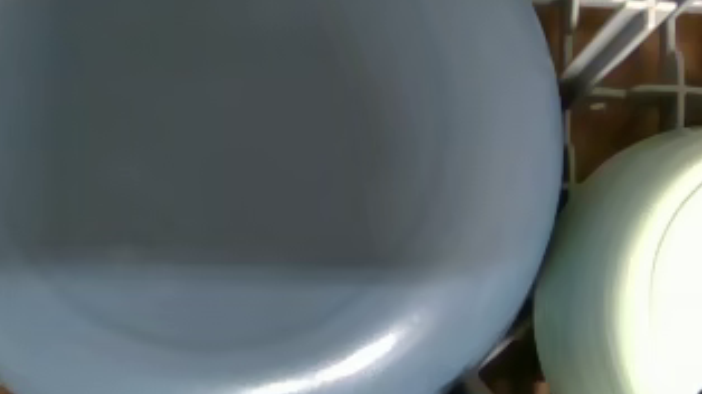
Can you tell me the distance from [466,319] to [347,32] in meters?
0.078

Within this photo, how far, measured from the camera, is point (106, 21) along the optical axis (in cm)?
18.0

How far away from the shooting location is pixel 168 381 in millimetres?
176

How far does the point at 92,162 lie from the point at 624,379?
0.470 feet

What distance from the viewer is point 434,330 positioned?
183mm

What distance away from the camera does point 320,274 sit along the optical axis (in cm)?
17.7

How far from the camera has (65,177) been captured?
0.580ft

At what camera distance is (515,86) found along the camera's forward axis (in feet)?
0.619

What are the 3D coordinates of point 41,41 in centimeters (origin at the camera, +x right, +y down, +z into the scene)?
(-7.9, -4.0, 18.0)

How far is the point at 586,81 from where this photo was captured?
23.8 cm

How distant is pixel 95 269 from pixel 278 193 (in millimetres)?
49

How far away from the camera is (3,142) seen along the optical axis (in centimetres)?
17.7

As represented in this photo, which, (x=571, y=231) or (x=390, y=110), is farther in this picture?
(x=571, y=231)

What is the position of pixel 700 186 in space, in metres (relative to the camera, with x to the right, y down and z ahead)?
(0.086, -0.003, 0.183)

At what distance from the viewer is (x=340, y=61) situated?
18.1 centimetres

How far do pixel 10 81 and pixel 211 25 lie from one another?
0.053 m

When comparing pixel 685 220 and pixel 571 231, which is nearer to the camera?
pixel 685 220

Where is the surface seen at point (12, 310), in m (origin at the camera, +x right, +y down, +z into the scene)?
(-0.085, 0.028, 0.177)

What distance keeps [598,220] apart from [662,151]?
0.025 meters

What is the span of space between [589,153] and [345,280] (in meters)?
0.143

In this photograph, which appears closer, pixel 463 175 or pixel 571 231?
pixel 463 175
